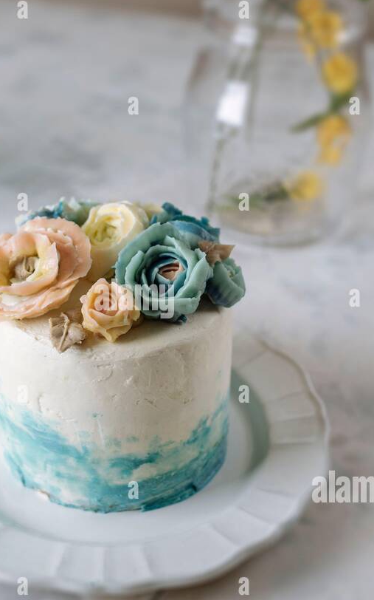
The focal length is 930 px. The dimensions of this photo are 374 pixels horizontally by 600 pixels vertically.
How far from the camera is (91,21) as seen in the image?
1.67 meters

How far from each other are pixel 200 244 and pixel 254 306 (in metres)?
0.32

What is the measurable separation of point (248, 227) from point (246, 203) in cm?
3

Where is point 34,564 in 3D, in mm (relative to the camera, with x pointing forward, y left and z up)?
(629, 105, -181)

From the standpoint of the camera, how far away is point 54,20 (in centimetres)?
168

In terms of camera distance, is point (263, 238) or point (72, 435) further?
point (263, 238)

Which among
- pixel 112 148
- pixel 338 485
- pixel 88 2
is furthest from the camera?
pixel 88 2

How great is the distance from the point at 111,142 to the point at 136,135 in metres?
0.04

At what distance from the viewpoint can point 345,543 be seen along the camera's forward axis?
718 millimetres

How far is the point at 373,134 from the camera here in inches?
53.3

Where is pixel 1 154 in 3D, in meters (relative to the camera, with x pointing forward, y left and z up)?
(1.28, 0.26, 0.20)

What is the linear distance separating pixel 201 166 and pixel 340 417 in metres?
0.41

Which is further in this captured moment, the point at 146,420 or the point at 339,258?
the point at 339,258

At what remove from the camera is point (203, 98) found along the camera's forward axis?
1.09 metres

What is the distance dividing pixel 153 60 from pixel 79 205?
2.82 ft

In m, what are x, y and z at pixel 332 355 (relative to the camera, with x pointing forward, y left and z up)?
(0.93, -0.14, -0.06)

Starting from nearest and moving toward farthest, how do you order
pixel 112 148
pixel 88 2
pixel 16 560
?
pixel 16 560 < pixel 112 148 < pixel 88 2

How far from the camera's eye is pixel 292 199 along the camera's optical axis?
109 cm

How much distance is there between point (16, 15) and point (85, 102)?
1.27 feet

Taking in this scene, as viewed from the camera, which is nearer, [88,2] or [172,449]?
[172,449]

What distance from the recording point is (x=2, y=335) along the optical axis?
0.67 m

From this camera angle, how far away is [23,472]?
0.72 meters

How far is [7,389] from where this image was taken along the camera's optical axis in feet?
2.25
